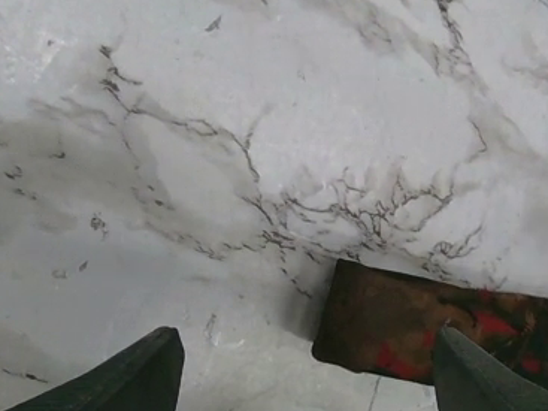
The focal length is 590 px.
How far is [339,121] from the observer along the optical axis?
0.224m

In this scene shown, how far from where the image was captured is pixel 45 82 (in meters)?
0.185

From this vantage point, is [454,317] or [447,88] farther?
[447,88]

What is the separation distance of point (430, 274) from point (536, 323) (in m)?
0.060

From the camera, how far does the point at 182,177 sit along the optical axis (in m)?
0.204

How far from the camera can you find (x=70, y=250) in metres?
0.194

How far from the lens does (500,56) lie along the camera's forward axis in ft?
0.819

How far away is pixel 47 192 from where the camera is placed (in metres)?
0.189

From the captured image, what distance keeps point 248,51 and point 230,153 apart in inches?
1.37

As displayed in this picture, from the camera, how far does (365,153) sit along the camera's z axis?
23.0cm

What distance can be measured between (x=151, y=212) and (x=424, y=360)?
0.109 metres

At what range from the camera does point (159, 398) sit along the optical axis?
0.129 m

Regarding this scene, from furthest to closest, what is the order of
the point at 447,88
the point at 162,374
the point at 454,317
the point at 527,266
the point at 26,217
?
the point at 527,266 > the point at 447,88 > the point at 454,317 > the point at 26,217 > the point at 162,374

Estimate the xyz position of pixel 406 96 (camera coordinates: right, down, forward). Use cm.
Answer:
(5.3, -4.3, 23.4)

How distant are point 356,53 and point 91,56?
0.093 m

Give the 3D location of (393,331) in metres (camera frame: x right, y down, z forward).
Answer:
(0.043, 0.045, 0.204)

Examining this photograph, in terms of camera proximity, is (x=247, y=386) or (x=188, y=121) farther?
(x=247, y=386)

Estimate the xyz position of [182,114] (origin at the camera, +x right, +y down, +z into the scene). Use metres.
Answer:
(-0.030, -0.030, 0.202)

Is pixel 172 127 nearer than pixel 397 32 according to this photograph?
Yes

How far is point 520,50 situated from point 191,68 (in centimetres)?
14.5

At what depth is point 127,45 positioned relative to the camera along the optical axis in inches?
7.59

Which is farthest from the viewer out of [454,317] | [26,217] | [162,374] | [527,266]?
[527,266]

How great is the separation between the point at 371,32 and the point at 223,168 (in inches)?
3.01
